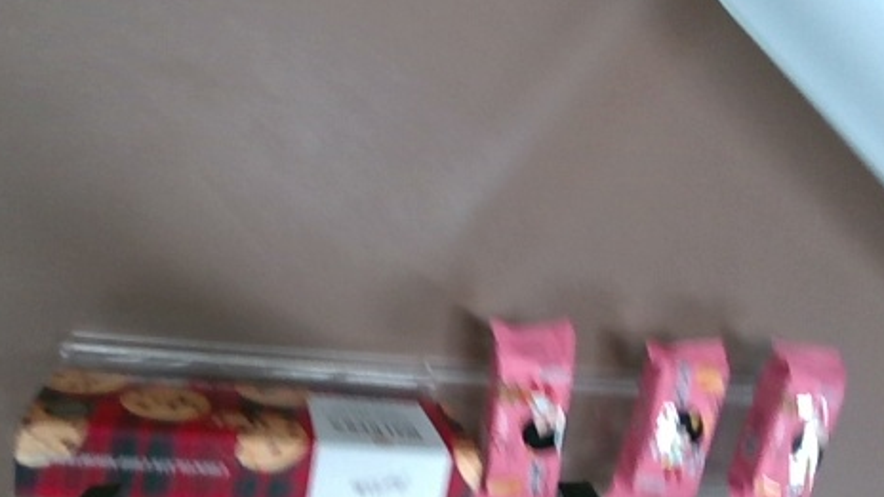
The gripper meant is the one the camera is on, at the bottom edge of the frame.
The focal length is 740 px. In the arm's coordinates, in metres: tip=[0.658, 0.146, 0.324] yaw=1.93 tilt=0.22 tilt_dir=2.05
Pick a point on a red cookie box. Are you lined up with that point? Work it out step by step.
Red cookie box: at (237, 448)
Spot straight below the gripper: (271, 271)
Gap right in the picture: about -0.026 m
Gap up in the picture: about -0.073 m
Picture right, in the arm's axes = (cos(yaw), sin(yaw)) = (cos(1.93), sin(1.93)) = (-0.352, 0.936)
Picture up, in the arm's axes = (-sin(yaw), cos(yaw)) = (-0.936, -0.352)
Move = gap right * picture right + gap up * picture up = -0.026 * (-0.352, 0.936) + (-0.073) * (-0.936, -0.352) = (0.077, 0.001) m
Target = tip + move = (0.658, 0.146) + (0.077, 0.001) = (0.735, 0.147) m
Distance to move = sqrt(0.077^2 + 0.001^2) = 0.077 m
Lined up (within 0.02 m)? 0.077 >= 0.02, so no
